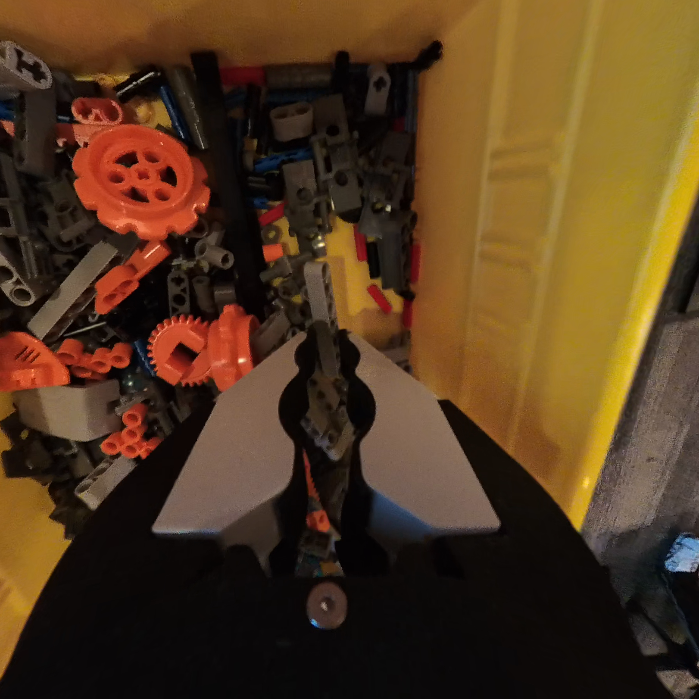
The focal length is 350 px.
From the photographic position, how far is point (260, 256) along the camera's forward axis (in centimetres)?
14.3

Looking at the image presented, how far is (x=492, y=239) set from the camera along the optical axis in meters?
0.111

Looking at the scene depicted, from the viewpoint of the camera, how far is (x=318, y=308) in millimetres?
139

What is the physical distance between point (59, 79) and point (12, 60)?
0.99 inches

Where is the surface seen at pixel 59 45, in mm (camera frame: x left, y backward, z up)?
(82, -98, 86)

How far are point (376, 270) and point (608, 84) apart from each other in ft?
0.306

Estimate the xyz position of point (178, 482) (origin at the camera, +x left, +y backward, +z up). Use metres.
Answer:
(0.036, -0.070, -0.028)

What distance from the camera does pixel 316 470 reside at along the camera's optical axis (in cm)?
17.2

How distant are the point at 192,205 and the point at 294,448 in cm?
9.3

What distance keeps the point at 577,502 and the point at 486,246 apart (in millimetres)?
80

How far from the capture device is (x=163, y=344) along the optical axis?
128 millimetres

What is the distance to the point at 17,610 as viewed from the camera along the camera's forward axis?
0.133m

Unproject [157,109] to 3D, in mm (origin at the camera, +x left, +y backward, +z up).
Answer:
(69, -124, 85)

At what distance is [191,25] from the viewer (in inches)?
3.79

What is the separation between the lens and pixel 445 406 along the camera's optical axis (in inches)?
3.71

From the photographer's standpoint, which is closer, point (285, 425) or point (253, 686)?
point (253, 686)

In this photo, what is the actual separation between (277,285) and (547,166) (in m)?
0.104

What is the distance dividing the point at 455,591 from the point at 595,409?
6.2 cm

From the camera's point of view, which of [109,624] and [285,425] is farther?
[285,425]

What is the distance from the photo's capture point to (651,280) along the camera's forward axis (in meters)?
0.074
